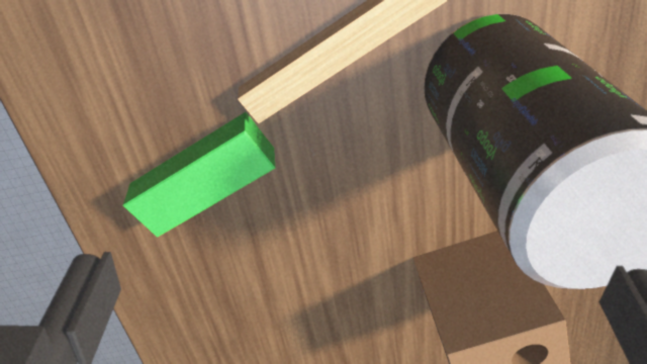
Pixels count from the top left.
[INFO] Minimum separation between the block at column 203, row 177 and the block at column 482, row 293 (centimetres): 12
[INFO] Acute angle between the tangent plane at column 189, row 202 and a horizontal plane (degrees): 0
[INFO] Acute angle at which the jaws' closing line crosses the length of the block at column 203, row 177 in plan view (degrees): 33
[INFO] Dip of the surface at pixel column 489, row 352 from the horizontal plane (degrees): 0
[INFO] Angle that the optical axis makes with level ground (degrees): 55
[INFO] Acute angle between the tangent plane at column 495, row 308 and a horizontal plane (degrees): 90
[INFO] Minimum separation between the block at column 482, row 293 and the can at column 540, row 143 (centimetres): 7
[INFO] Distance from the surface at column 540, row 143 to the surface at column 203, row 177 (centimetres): 16
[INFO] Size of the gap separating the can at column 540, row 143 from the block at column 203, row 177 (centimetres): 8
